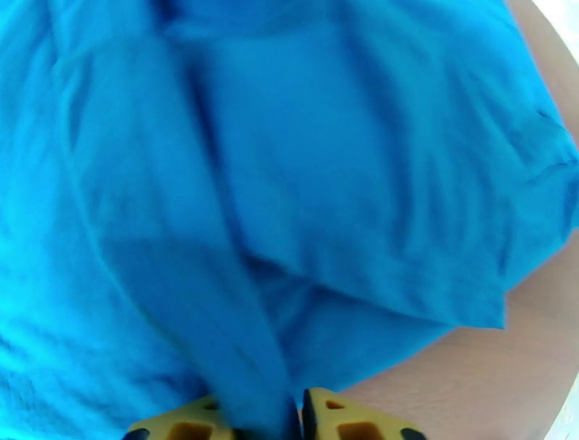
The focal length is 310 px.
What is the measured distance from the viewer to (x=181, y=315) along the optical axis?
8.2 centimetres

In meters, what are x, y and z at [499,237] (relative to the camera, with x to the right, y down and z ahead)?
(0.106, -0.002, 0.119)

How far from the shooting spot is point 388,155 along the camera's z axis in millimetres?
102

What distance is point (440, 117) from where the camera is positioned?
10.3cm

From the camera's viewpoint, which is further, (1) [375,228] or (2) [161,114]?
(1) [375,228]

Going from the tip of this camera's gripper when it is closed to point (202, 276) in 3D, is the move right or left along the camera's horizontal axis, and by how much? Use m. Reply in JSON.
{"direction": "left", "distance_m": 0.024}

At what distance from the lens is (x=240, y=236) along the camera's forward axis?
0.09 metres

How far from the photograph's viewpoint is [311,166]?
0.10 meters

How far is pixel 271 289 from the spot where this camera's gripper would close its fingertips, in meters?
0.04

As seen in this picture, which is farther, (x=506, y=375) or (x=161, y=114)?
(x=506, y=375)

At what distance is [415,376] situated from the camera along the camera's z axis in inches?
4.98

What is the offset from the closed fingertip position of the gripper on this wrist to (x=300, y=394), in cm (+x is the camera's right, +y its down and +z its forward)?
(0.5, 1.0, 1.8)

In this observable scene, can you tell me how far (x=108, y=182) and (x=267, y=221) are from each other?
50 mm

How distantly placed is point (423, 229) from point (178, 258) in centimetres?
8.8

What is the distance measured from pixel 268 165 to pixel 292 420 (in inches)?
3.00

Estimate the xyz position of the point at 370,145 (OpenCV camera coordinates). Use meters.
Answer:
(0.031, -0.033, 0.100)

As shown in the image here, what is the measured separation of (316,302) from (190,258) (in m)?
0.05

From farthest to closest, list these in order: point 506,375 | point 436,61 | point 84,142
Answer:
point 506,375 > point 436,61 > point 84,142

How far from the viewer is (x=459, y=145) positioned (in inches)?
4.22

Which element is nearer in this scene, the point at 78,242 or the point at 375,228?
the point at 78,242

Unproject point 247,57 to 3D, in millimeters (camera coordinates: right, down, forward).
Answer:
(-11, -60, 85)

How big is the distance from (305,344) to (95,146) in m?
0.10

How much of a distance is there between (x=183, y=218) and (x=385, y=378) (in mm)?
108

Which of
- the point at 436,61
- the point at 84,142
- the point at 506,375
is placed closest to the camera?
the point at 84,142

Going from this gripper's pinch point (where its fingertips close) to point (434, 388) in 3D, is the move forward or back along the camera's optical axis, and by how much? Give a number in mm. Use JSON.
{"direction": "forward", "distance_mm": 41}

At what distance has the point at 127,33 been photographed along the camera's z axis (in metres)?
0.07

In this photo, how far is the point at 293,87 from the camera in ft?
0.30
